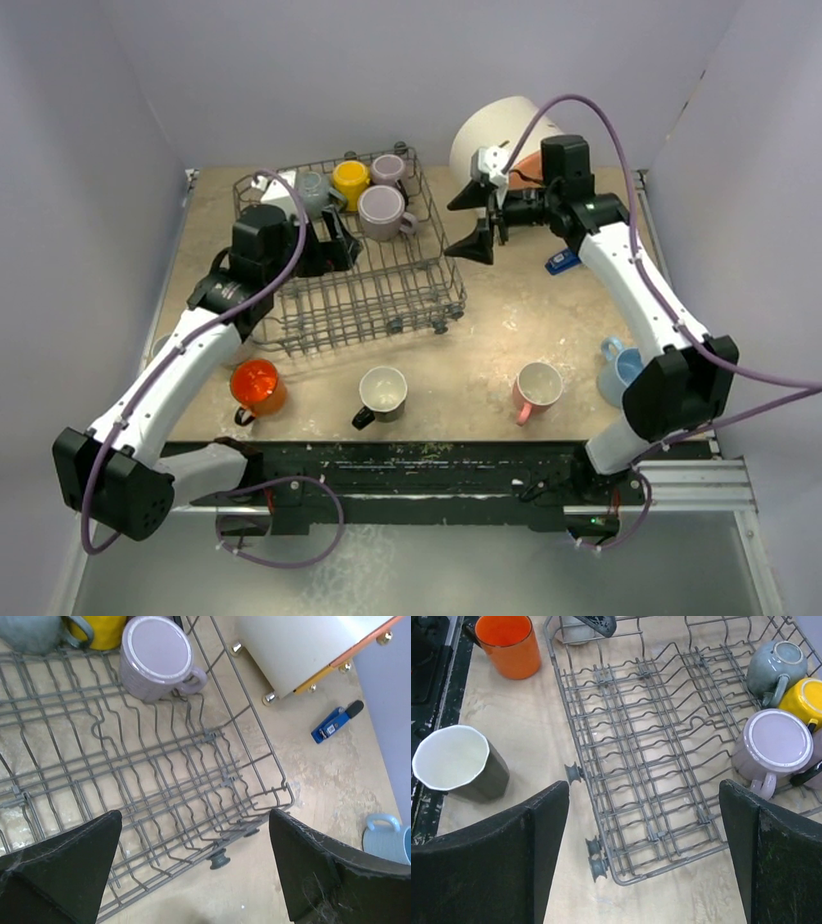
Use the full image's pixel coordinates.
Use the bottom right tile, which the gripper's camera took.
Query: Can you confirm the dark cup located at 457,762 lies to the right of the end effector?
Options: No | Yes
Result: No
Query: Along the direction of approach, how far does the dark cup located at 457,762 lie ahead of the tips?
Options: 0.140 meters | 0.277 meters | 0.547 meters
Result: 0.140 meters
